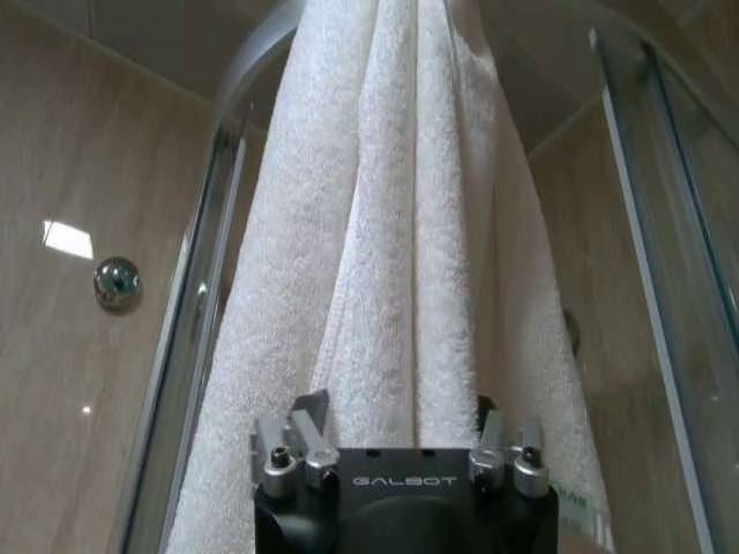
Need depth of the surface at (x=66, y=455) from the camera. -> Its depth is about 71.4 cm.
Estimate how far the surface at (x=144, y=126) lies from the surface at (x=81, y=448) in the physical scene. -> Around 57.5 cm.
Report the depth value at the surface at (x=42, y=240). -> I'd say 78.2 cm.
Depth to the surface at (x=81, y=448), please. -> 72.5 cm or so.
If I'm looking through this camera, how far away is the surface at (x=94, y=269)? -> That's 80.7 cm.
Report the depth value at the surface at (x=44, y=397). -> 72.3 cm.
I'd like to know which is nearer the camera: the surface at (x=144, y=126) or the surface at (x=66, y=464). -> It looks like the surface at (x=66, y=464) is nearer.
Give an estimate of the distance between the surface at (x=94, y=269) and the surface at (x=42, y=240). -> Around 10.3 cm.
